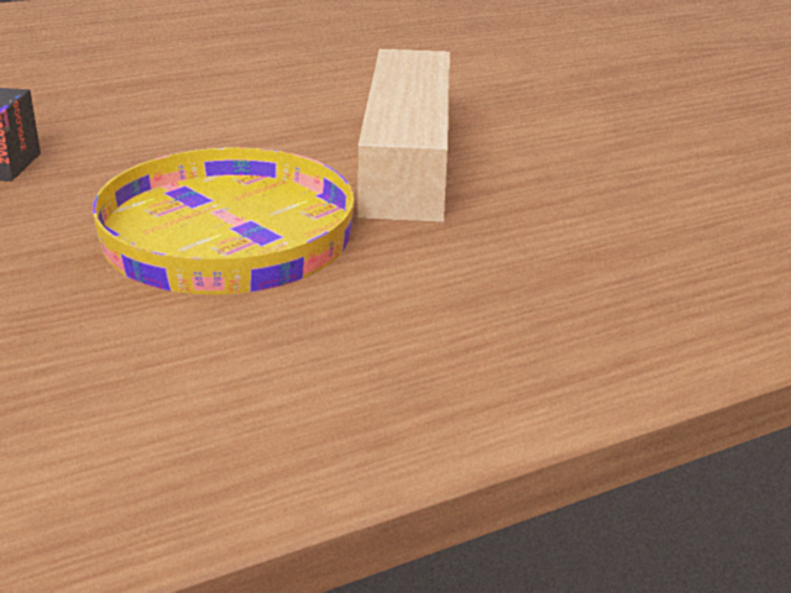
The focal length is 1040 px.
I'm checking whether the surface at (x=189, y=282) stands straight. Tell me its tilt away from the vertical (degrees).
6
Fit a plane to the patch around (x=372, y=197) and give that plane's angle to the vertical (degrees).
0
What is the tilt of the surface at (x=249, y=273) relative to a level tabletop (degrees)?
86
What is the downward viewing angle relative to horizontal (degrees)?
31
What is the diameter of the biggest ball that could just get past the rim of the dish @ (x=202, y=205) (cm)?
14.0
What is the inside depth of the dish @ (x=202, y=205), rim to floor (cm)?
1.7
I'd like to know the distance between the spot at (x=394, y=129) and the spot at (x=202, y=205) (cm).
12.1
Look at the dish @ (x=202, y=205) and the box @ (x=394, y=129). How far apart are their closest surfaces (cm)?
0.5
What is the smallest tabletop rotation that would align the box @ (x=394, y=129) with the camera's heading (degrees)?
2
